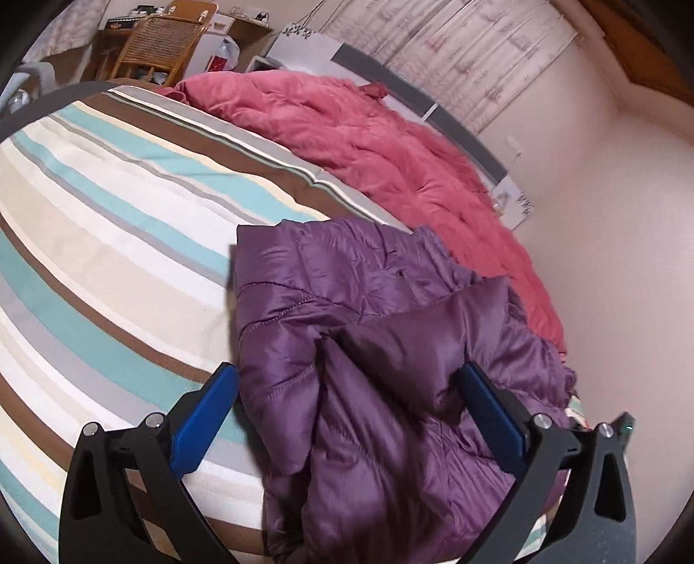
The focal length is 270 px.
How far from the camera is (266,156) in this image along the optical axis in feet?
0.957

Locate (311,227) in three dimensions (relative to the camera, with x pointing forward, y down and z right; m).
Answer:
(0.202, -0.048, -0.028)

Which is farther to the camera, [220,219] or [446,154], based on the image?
[446,154]

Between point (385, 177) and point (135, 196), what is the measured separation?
0.468m

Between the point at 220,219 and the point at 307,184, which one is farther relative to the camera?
the point at 307,184

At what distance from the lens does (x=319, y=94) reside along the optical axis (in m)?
0.642

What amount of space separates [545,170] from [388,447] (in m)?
2.989

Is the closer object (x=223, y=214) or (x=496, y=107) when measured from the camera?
(x=223, y=214)

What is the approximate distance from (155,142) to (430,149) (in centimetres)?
178.7

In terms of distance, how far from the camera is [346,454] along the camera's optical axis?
0.338ft

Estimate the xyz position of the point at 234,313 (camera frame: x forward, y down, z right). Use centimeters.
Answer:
(15.7, 1.5, -7.1)

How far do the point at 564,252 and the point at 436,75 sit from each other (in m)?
1.825

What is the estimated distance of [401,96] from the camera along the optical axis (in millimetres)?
1728

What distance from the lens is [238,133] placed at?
11.64 inches

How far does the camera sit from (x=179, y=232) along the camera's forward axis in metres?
0.165

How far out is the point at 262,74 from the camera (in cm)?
55.3

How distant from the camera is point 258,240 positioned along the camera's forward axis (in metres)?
0.170

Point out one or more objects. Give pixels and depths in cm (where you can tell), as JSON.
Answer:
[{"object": "rumpled pink quilt", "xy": [368, 143], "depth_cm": 62.2}, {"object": "striped bed cover", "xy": [108, 239]}, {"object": "wicker chair", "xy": [160, 44]}, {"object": "pale wall", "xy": [607, 217]}, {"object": "purple quilted jacket", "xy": [368, 304]}]
